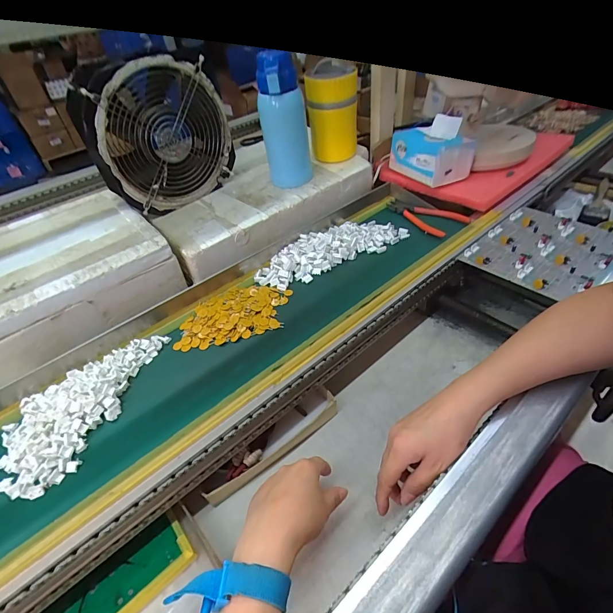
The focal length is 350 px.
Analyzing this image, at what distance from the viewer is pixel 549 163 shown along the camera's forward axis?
0.68 meters

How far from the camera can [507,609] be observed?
0.30 meters

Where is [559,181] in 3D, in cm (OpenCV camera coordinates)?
(50.6, -25.0, 70.2)

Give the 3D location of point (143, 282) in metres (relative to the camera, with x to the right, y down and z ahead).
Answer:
(-0.243, -0.036, 0.524)

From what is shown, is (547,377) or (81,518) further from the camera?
(547,377)

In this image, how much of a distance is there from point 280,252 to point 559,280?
15.95 inches

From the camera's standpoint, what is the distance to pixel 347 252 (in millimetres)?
558

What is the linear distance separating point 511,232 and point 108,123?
644 mm

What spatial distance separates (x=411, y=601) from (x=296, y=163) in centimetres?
64.7

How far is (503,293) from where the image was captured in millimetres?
591

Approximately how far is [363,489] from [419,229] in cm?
40.3

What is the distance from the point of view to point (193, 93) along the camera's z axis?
56.7 centimetres

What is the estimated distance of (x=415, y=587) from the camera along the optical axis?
0.26 meters

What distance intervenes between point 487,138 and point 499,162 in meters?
0.05

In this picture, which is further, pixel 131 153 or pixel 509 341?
pixel 131 153

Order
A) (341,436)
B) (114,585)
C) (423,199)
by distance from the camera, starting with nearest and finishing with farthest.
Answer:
(114,585) → (341,436) → (423,199)

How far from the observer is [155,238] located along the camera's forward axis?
0.52m

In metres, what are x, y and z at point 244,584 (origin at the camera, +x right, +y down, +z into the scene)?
(-0.041, 0.185, 0.234)

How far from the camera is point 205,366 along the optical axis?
1.443ft

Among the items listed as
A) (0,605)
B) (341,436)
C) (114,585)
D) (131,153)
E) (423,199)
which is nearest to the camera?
(0,605)

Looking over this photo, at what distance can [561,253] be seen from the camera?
522 millimetres

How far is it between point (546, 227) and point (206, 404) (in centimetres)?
58.4
